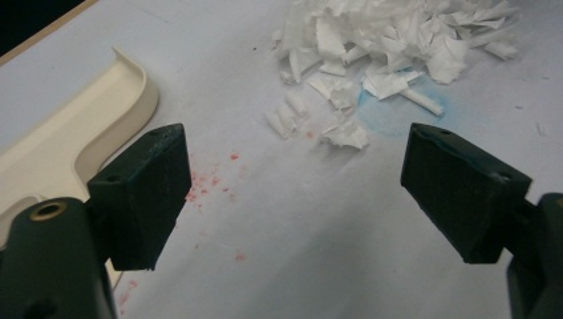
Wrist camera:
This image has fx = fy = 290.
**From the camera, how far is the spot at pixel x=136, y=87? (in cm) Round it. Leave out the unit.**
23

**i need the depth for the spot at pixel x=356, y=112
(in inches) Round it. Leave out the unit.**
6

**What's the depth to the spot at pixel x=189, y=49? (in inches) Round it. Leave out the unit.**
10

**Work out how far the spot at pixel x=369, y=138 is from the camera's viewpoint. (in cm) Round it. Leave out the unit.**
15

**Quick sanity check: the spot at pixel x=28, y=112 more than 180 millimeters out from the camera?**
yep

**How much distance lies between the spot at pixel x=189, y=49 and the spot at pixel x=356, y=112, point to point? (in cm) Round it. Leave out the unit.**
16

